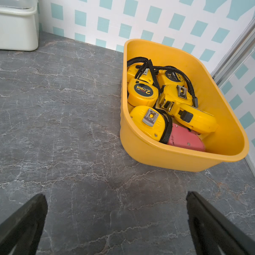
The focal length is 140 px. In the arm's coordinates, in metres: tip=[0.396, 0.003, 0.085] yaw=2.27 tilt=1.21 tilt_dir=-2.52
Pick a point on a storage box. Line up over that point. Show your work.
Storage box: pixel (146, 146)
Spot straight below the gripper: (101, 226)
Gap right in the image ≈ 0.038 m
Gap up in the image ≈ 0.064 m
Image right, in the arm's axes = (cos(yaw), sin(yaw)) = (cos(2.27), sin(2.27)) = (-0.644, 0.765)
Image up, in the arm's axes = (-sin(yaw), cos(yaw)) = (-0.765, -0.644)
Move = gap right × image right + gap up × image up = 0.038 × (-0.644, 0.765) + 0.064 × (-0.765, -0.644) = (-0.073, -0.012) m
Goal = tip + move = (0.396, 0.003) + (-0.073, -0.012) = (0.323, -0.009) m
Length of the move = √((-0.073)² + (-0.012)²) = 0.074 m
Lined up before the move (within 0.02 m)? 0.074 ≥ 0.02, so no
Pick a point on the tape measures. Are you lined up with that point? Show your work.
Tape measures: pixel (143, 92)
Spot straight below the gripper: (101, 226)
Gap right in the image ≈ 0.057 m
Gap up in the image ≈ 0.184 m
Image right, in the arm's axes = (cos(yaw), sin(yaw)) = (cos(2.27), sin(2.27)) = (-0.644, 0.765)
Image up, in the arm's axes = (-sin(yaw), cos(yaw)) = (-0.765, -0.644)
Move = gap right × image right + gap up × image up = 0.057 × (-0.644, 0.765) + 0.184 × (-0.765, -0.644) = (-0.177, -0.075) m
Goal = tip + move = (0.396, 0.003) + (-0.177, -0.075) = (0.219, -0.072) m
Length of the move = √((-0.177)² + (-0.075)²) = 0.192 m
Lined up (within 0.02 m)? 0.192 ≥ 0.02, so no
